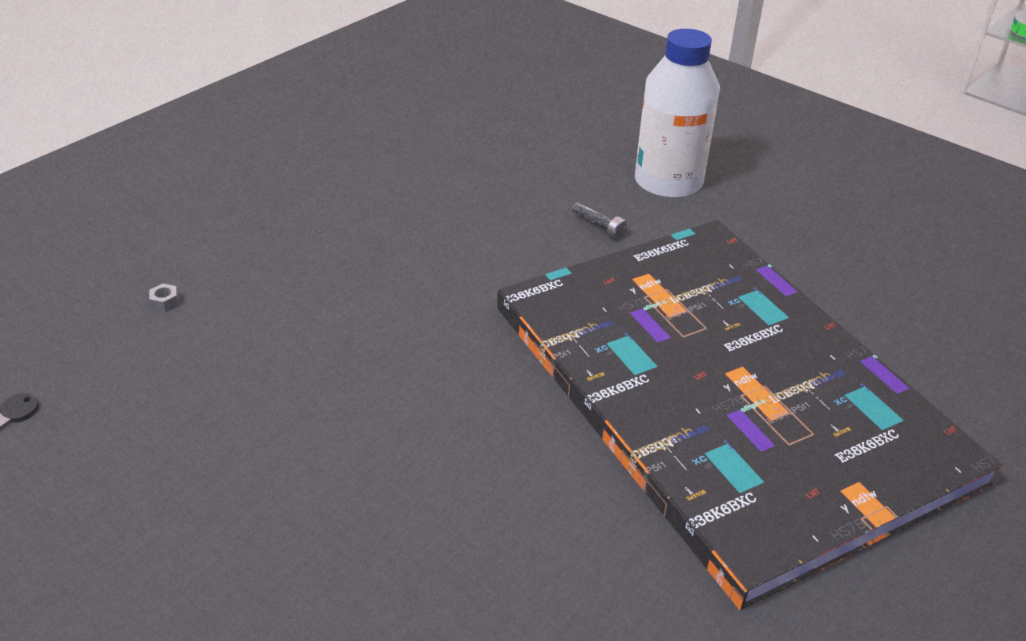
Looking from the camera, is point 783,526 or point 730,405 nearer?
point 783,526

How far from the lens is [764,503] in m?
0.517

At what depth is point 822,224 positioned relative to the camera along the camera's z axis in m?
0.730

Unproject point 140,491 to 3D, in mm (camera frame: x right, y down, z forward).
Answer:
(-192, 88, 532)

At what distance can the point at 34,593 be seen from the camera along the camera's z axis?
48.4 centimetres

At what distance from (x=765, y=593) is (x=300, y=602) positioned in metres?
0.220

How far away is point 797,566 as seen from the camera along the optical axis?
48.9 centimetres

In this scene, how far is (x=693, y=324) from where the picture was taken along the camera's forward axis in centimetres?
62.0

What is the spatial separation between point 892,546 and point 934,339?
0.173 meters

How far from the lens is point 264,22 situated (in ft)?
8.178

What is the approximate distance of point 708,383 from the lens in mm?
582

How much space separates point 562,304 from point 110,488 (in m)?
0.275

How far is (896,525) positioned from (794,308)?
6.24 inches

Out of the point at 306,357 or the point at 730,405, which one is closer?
the point at 730,405

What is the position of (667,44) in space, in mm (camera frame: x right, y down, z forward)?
(104, -187, 699)

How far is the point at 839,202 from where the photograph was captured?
75.2 centimetres

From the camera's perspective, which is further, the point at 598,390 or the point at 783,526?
the point at 598,390
